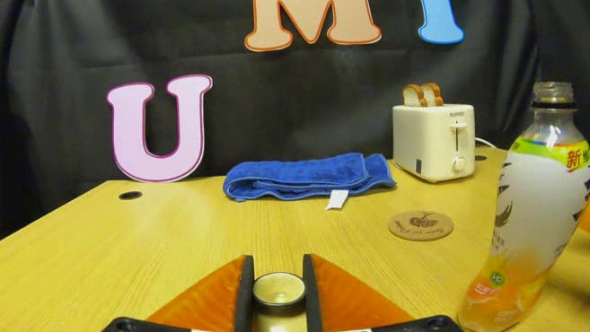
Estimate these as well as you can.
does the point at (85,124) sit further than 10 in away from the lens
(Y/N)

Y

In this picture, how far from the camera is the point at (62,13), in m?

Its depth is about 0.50 m.

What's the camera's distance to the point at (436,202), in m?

Around 0.42 m.

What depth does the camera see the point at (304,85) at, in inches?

That's 26 in.

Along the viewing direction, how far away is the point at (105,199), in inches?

Maybe 20 in.

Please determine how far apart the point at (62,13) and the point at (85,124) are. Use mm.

Approximately 386 mm.

